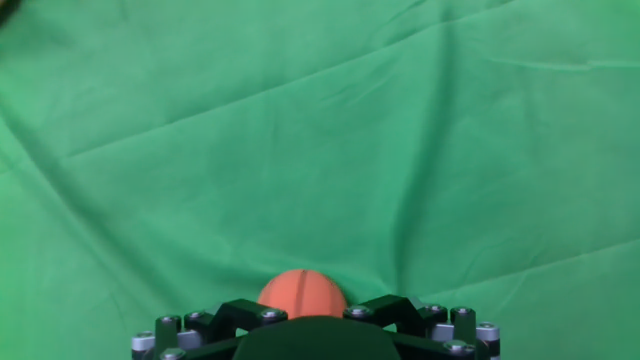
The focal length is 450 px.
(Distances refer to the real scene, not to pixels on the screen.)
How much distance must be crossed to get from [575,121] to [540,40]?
58 millimetres

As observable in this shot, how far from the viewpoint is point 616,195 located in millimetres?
298

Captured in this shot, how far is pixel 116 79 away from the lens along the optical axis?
33.1cm

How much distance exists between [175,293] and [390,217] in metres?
0.16

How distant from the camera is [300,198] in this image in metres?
0.32

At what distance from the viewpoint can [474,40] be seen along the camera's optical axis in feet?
1.00

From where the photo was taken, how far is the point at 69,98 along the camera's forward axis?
33.4 centimetres

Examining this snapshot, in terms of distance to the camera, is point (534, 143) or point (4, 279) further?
point (4, 279)

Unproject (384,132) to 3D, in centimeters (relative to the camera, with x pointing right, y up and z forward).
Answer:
(4.3, 3.0, 31.2)

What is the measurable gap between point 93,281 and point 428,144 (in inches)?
10.29

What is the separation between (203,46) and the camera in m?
0.32

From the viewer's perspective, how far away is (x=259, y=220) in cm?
32.2

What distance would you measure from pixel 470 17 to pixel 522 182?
0.382 feet

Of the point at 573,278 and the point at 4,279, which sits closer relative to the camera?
the point at 573,278

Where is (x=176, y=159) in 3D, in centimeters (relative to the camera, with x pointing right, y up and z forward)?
(-10.6, 1.2, 32.7)

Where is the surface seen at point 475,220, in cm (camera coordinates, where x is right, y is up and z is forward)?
(10.3, -3.0, 30.7)

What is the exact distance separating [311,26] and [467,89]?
0.12 m

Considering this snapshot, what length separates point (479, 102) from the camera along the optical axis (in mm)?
306

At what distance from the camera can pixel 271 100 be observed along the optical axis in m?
0.32

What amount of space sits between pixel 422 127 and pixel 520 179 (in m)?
0.07
